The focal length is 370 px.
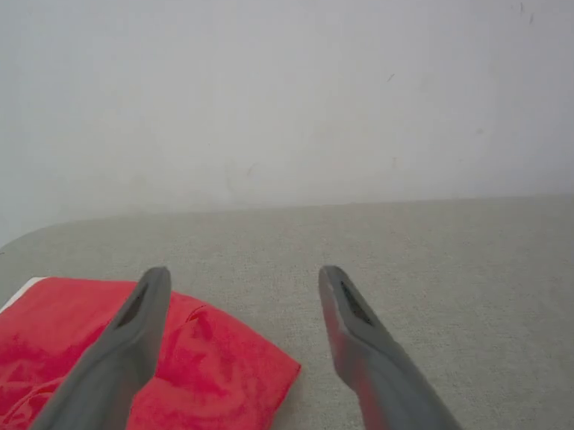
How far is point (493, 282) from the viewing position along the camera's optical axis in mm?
324

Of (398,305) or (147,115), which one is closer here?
(398,305)

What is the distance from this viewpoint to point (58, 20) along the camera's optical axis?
17.71 inches

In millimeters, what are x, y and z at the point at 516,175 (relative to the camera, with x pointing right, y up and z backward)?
(384, 66, -643)

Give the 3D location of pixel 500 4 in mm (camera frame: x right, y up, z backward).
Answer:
(277, 275, -494)

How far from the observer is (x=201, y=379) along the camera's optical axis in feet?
0.68

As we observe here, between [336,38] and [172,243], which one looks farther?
[336,38]

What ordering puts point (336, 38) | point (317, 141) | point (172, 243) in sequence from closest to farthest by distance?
point (172, 243)
point (336, 38)
point (317, 141)

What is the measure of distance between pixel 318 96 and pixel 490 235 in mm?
292

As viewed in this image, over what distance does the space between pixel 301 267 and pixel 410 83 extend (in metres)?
0.35

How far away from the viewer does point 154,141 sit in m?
0.55

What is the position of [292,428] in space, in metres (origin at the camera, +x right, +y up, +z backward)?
(0.003, -0.128, -0.216)

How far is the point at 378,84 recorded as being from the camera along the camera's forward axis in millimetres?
537

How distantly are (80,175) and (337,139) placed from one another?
41.1 centimetres

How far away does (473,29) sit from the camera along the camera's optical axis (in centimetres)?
50.8

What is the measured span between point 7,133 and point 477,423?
66.0cm

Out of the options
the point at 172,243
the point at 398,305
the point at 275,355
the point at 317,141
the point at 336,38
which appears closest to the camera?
the point at 275,355

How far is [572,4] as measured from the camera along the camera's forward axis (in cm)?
50.2

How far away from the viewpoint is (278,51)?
19.64 inches

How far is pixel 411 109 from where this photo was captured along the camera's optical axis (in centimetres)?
56.1

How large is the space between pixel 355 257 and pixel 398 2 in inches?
13.57

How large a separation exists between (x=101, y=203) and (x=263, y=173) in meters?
0.28

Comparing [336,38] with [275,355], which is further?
[336,38]
